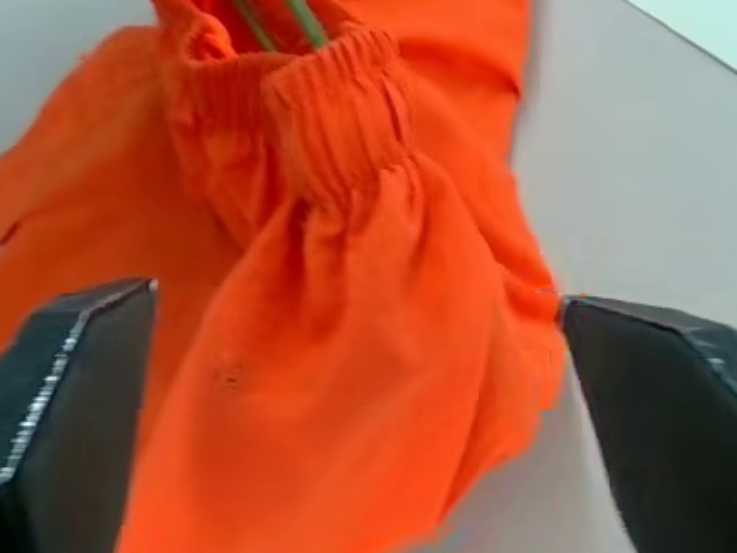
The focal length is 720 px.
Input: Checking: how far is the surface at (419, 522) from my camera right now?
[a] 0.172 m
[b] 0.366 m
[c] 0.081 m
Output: [a]
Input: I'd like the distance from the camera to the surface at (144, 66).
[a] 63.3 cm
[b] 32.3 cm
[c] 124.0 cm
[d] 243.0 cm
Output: [b]
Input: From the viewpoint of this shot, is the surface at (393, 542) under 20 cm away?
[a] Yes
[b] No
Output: [a]
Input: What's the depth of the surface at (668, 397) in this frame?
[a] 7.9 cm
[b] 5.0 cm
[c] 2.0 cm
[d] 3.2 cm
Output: [a]
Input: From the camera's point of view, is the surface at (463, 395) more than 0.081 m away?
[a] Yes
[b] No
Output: [a]
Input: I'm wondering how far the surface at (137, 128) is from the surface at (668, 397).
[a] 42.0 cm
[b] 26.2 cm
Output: [b]
